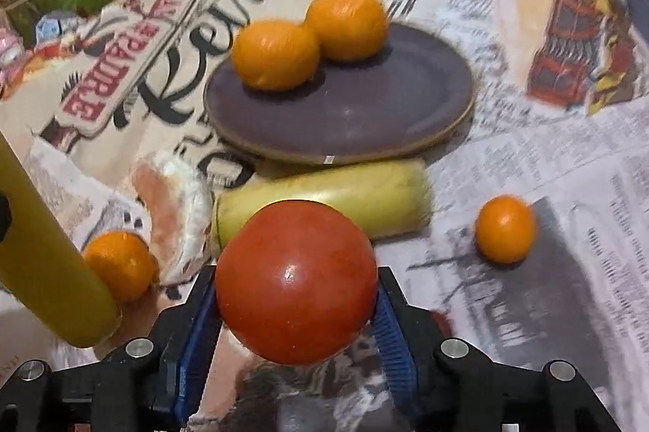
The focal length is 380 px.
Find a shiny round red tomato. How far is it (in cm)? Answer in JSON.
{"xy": [299, 272], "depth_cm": 9.0}
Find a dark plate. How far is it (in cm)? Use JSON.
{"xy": [396, 102], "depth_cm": 24.8}
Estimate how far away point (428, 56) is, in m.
0.27
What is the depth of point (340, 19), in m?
0.26
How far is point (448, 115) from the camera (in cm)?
21.4
